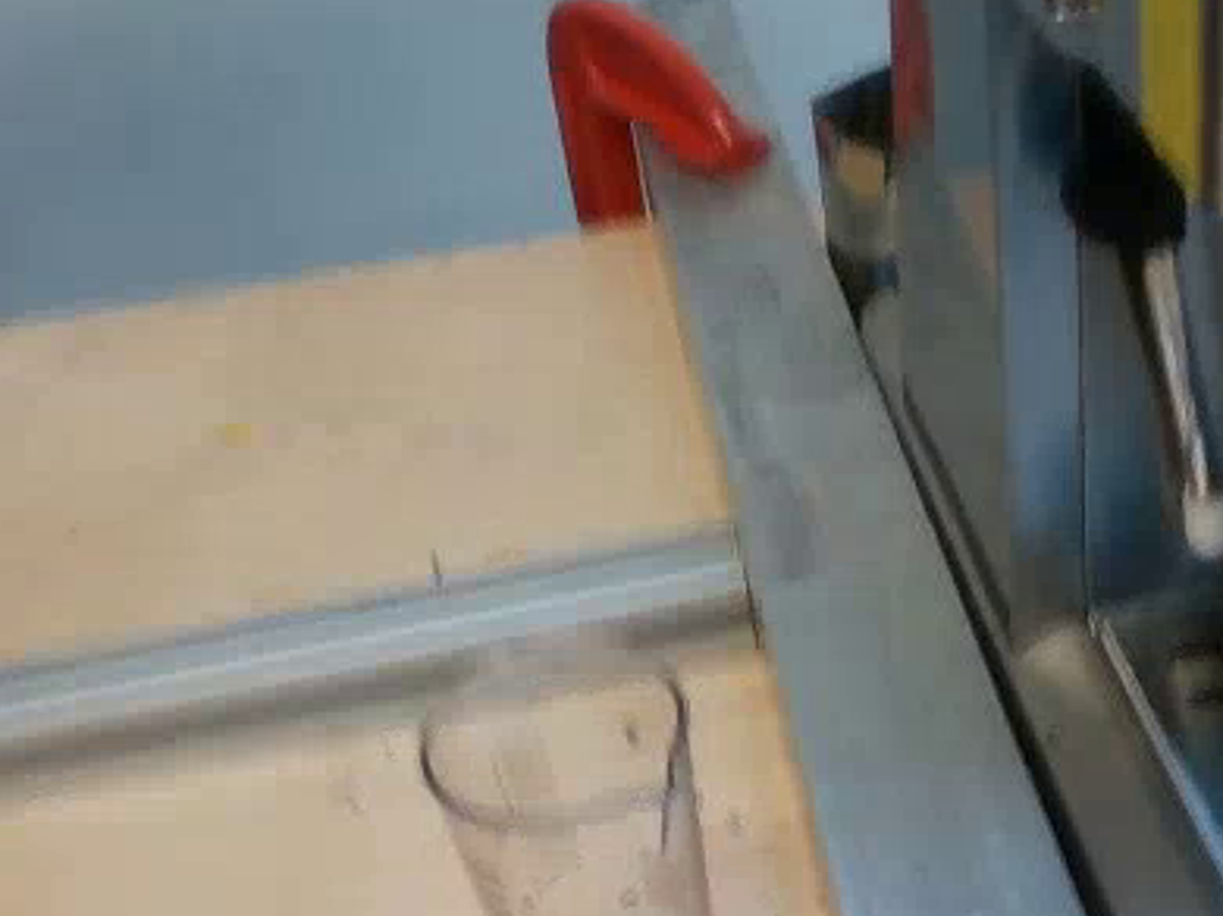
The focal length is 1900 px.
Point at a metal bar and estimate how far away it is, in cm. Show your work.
Pixel: (656, 597)
Edge pixels: (268, 620), (288, 719)
Apparent span = √((288 − 268)² + (719 − 620)²) = 101 px
Actual span ≈ 2.8 cm
Distance from the camera = focal length × actual span ÷ apparent span = 1900 × 2.8 ÷ 101 = 52.7 cm
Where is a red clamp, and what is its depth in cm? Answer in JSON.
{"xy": [622, 76], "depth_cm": 68.4}
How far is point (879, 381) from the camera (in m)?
0.559
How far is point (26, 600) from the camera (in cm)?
59.0
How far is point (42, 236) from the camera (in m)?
1.190
